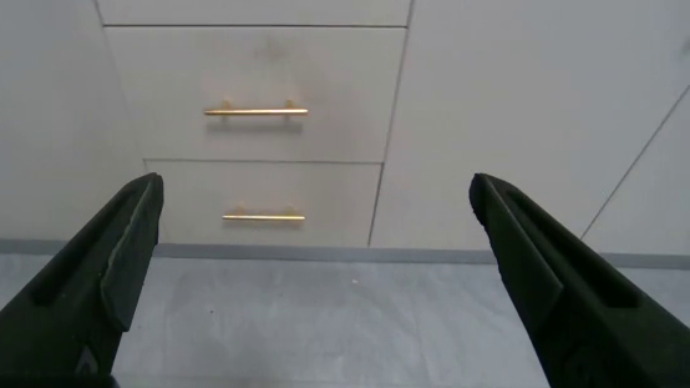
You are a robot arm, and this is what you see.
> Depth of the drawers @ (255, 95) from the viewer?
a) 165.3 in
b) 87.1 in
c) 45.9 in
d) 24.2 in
d
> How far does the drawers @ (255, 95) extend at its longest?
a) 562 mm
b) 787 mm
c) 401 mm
c
